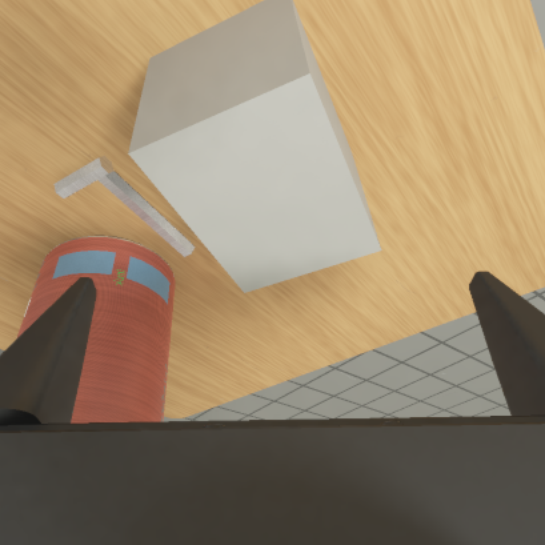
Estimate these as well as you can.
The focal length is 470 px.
Which would the camera see as farther away: the block at (253, 148) or the hex key at (128, 196)? The hex key.
If I drew a straight line from the surface at (269, 49) to the block at (253, 148), how long would it be? 3.0 cm.
distance camera the surface at (269, 49) 13.3 cm.
Find the distance between the surface at (123, 259) and the camera. 23.2 cm.
Please tell me the depth of the surface at (435, 292) as seen from the camera. 30.5 cm.
